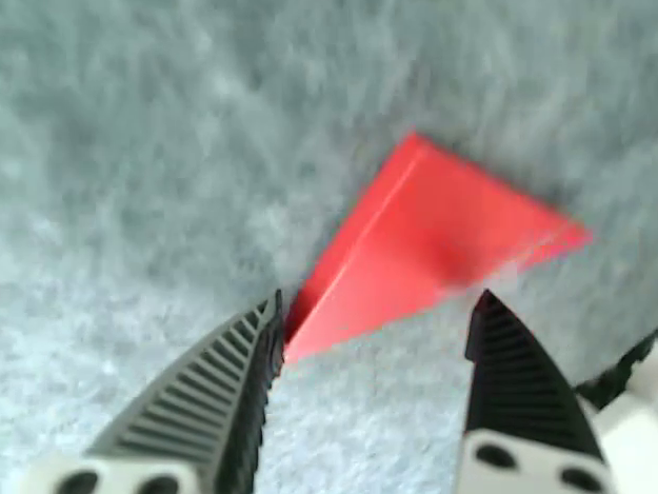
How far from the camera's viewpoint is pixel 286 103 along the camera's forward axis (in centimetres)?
9.5

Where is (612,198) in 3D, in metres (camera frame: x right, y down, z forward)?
(0.088, -0.015, 0.151)

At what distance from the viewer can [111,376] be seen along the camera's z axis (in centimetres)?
12.7

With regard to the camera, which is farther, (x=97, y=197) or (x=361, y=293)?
(x=361, y=293)

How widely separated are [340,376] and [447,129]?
8.4 cm

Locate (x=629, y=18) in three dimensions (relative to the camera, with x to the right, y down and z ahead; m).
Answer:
(0.070, -0.053, 0.111)

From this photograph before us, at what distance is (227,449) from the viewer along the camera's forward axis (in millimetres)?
81

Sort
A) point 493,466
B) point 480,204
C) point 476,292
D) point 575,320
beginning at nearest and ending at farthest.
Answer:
point 493,466
point 480,204
point 476,292
point 575,320

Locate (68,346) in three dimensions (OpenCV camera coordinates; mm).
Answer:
(-63, 24, 116)

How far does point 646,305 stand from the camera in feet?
0.699

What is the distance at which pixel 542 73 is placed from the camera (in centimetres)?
11.2

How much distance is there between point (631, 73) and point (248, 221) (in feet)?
0.338

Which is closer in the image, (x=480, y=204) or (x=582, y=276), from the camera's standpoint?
(x=480, y=204)

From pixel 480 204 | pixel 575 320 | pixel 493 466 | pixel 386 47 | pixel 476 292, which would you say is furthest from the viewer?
pixel 575 320

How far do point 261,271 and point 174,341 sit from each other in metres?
0.031

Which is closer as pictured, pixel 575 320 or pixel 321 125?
pixel 321 125

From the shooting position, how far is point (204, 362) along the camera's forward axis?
96mm

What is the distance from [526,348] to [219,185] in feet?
0.241

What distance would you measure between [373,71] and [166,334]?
0.082 metres

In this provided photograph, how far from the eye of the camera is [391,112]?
10.5cm

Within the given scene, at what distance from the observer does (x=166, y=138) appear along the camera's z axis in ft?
0.298

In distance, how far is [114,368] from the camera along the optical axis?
0.125 metres

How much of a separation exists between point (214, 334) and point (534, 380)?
0.066m
